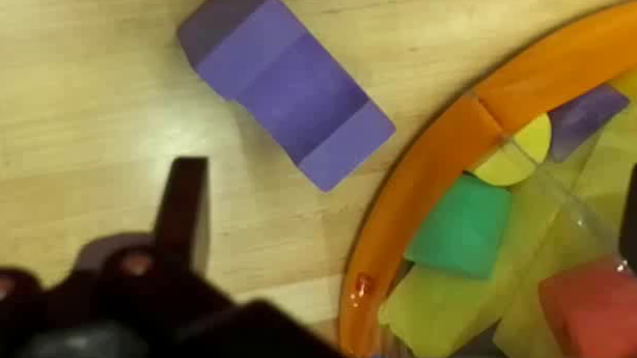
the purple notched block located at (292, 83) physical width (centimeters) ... 3.5
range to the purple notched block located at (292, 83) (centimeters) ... 27.6
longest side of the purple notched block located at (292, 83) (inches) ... 3.4
